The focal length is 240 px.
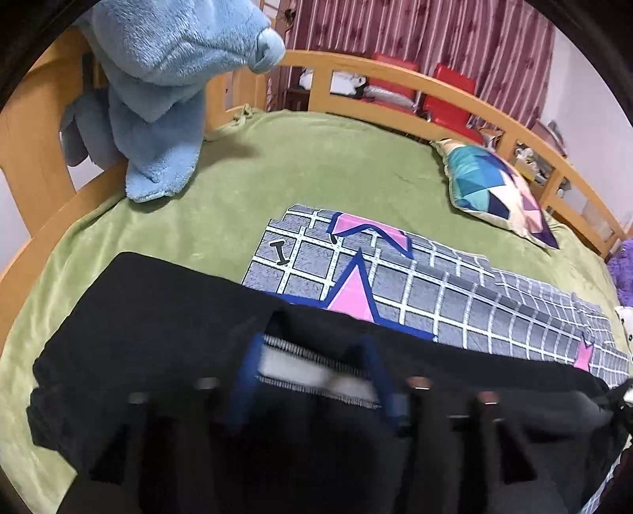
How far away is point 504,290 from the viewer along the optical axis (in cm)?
27.0

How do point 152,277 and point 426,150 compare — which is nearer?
point 152,277

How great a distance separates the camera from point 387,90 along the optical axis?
4.379 ft

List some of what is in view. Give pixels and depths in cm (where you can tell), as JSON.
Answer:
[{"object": "bed", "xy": [317, 166], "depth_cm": 45.6}, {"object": "black pants", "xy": [158, 336]}, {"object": "checked quilt", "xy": [435, 285], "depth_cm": 25.4}]

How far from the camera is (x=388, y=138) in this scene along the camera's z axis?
1.974 feet

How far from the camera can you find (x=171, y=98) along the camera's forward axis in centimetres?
25.0

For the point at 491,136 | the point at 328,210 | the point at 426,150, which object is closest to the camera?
the point at 328,210

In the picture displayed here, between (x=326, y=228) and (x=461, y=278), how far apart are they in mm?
177

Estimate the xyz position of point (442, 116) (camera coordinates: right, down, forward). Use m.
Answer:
(0.883, -1.087, 1.229)

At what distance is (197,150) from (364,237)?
12.72 inches

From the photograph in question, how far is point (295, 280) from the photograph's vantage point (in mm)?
250

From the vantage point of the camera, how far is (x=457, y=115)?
4.325 ft

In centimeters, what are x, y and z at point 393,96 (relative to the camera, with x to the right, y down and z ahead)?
(51.1, -114.2, 118.5)

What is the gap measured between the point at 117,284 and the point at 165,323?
9.3cm

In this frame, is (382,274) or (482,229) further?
(482,229)

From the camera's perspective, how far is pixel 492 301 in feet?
0.809

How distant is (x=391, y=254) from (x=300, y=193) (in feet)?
0.635

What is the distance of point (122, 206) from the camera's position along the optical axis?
0.296 m
